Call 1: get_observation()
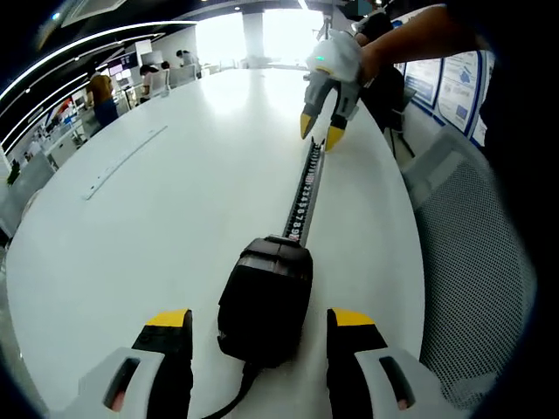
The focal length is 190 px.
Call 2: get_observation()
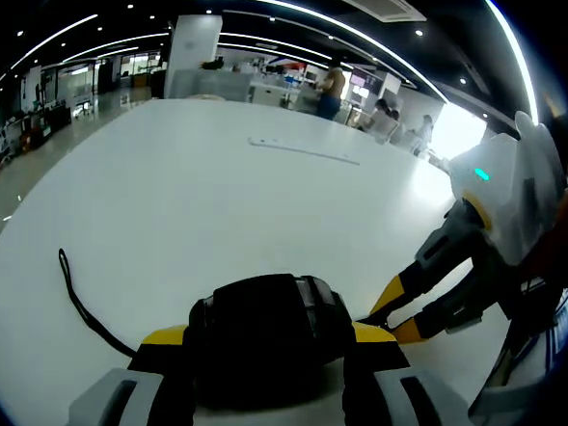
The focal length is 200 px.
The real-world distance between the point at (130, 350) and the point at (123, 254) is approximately 9.5cm.
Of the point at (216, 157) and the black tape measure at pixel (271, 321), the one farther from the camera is the point at (216, 157).
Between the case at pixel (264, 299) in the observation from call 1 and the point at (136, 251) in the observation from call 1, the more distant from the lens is the point at (136, 251) in the observation from call 1.
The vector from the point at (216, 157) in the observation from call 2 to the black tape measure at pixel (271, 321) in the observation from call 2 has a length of 32.4cm.
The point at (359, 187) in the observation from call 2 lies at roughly 39.8cm from the camera.
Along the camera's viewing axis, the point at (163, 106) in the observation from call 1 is 57.2cm out.
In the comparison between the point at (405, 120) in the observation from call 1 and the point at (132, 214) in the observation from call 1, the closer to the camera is the point at (132, 214) in the observation from call 1.
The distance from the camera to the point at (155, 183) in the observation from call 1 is 25.6cm.
